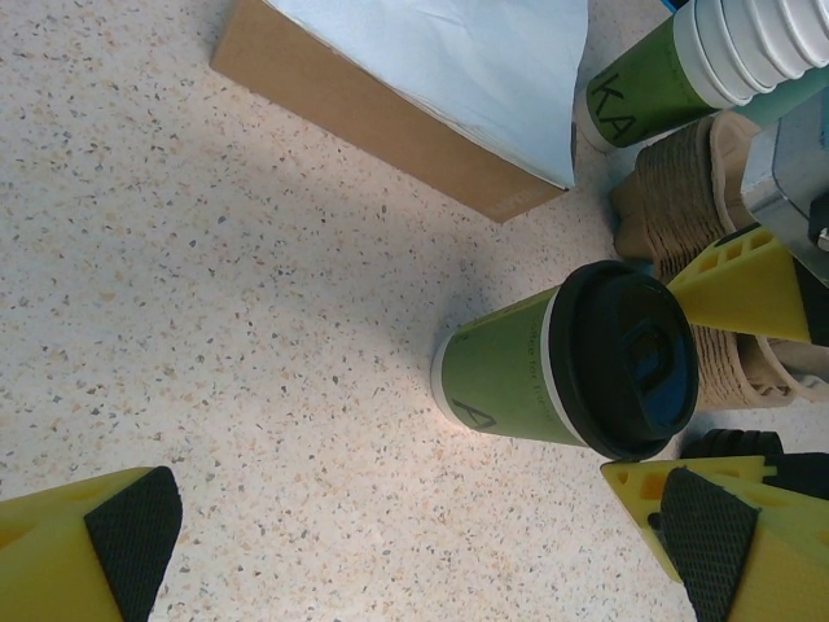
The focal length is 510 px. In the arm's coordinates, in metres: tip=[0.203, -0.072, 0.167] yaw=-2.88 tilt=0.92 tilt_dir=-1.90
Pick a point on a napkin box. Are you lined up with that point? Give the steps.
Napkin box: at (376, 117)
Where the gripper would land if lowered vertically: (209, 461)
Offset right in the picture ≈ 0.058 m
Offset up in the picture ≈ 0.175 m
Picture right, in the arm's axes = (cos(yaw), sin(yaw)) = (cos(-2.88), sin(-2.88)) = (-0.966, -0.259)
Picture up, in the arm's axes = (-sin(yaw), cos(yaw)) = (0.259, -0.966)
Move = offset right * picture right + offset up * picture up = 0.058 * (-0.966, -0.259) + 0.175 * (0.259, -0.966) = (-0.011, -0.184) m
Goal = tip + move = (0.203, -0.072) + (-0.011, -0.184) = (0.192, -0.256) m
Distance to move = sqrt((-0.011)^2 + (-0.184)^2) = 0.184 m
Lined up (within 0.02 m)? 0.184 >= 0.02, so no
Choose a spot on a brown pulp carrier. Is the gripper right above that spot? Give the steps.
Brown pulp carrier: at (680, 175)
Where the gripper would land if lowered vertically: (209, 461)
Offset right in the picture ≈ 0.285 m
Offset up in the picture ≈ 0.195 m
Picture right, in the arm's axes = (cos(yaw), sin(yaw)) = (cos(-2.88), sin(-2.88)) = (-0.966, -0.259)
Picture up, in the arm's axes = (-sin(yaw), cos(yaw)) = (0.259, -0.966)
Move = offset right * picture right + offset up * picture up = 0.285 * (-0.966, -0.259) + 0.195 * (0.259, -0.966) = (-0.225, -0.262) m
Goal = tip + move = (0.203, -0.072) + (-0.225, -0.262) = (-0.022, -0.334) m
Distance to move = sqrt((-0.225)^2 + (-0.262)^2) = 0.345 m
Lined up (within 0.02 m)? 0.345 >= 0.02, so no
